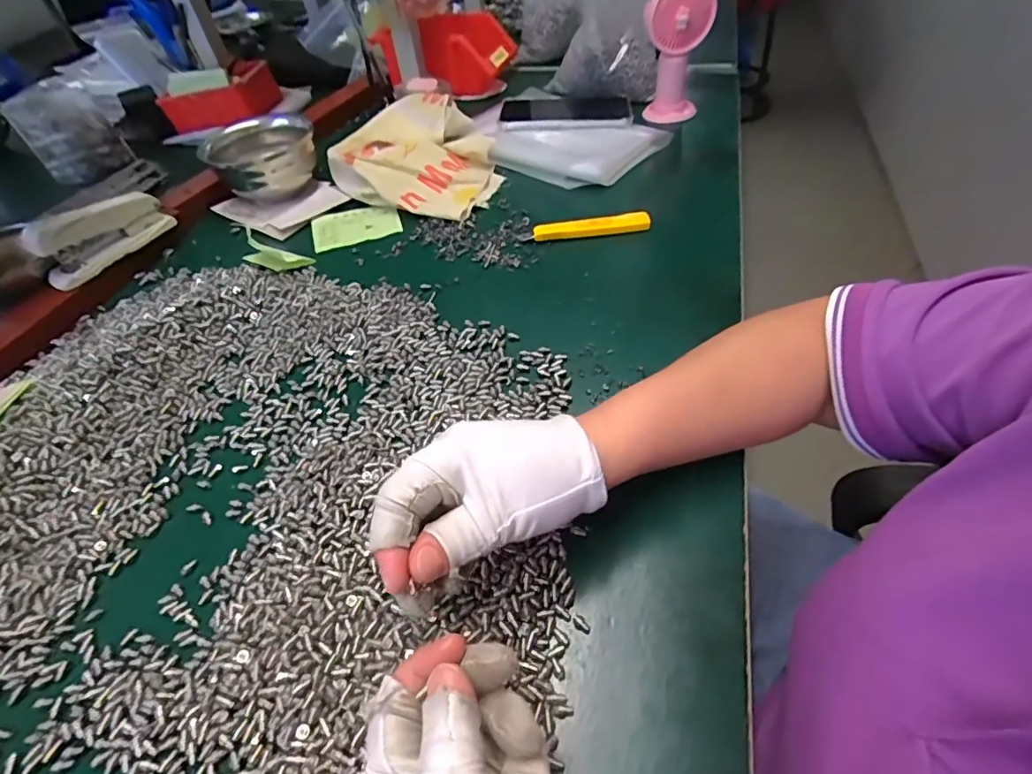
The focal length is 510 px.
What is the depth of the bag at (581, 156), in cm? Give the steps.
Opposite edges: (490, 151), (669, 142)
Physical span across the line of sight ≈ 21.3 cm
Span in pixels = √((669 − 490)² + (151 − 142)²) = 179 px
Distance = focal length × physical span ÷ span in pixels = 510 × 21.3 ÷ 179 = 60.7 cm
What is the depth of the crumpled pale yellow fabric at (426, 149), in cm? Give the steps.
Opposite edges: (331, 177), (504, 179)
Physical span across the line of sight ≈ 20.3 cm
Span in pixels = √((504 − 331)² + (179 − 177)²) = 173 px
Distance = focal length × physical span ÷ span in pixels = 510 × 20.3 ÷ 173 = 59.8 cm
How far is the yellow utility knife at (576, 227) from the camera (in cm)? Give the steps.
Opposite edges: (517, 238), (651, 219)
Physical span across the line of sight ≈ 13.4 cm
Span in pixels = √((651 − 517)² + (238 − 219)²) = 135 px
Distance = focal length × physical span ÷ span in pixels = 510 × 13.4 ÷ 135 = 50.6 cm
